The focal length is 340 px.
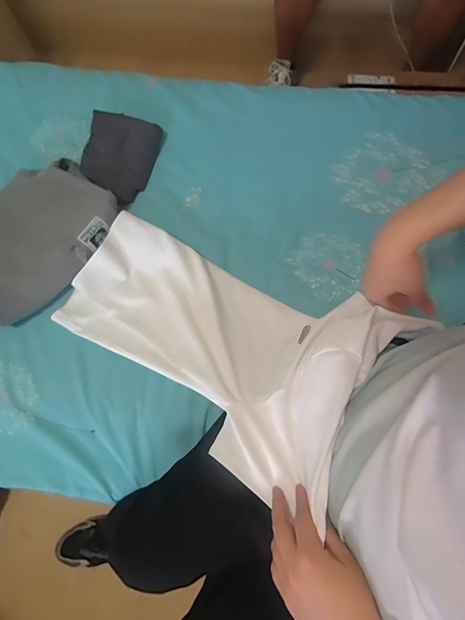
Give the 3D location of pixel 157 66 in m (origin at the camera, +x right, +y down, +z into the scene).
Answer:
(-0.371, -1.208, 1.670)

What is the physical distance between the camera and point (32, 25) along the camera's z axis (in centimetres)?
152.0

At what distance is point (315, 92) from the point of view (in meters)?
0.871

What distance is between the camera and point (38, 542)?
0.961 metres

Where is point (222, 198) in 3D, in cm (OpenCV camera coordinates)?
(-2.4, -26.6, 80.4)

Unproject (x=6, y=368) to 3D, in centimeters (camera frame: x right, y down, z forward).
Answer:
(-45.1, 11.7, 67.3)

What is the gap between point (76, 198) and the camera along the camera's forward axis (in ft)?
2.339

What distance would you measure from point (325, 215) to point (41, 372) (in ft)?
2.299

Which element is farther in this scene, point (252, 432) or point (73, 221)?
point (73, 221)

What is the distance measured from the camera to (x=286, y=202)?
0.803 metres

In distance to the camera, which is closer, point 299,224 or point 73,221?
point 73,221

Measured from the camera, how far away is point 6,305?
658 millimetres

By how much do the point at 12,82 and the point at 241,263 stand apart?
77.1 cm

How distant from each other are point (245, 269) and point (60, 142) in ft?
1.887

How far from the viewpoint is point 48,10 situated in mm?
1456

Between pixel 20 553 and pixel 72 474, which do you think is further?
pixel 20 553

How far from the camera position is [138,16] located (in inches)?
56.86

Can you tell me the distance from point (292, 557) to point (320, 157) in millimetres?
806

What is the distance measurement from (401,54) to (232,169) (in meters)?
1.214

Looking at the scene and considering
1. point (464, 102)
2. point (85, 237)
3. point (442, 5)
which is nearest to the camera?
point (85, 237)

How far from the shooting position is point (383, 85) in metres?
1.028

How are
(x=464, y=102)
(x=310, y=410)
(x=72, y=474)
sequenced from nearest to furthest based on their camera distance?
(x=310, y=410) < (x=72, y=474) < (x=464, y=102)

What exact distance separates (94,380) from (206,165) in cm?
55.6
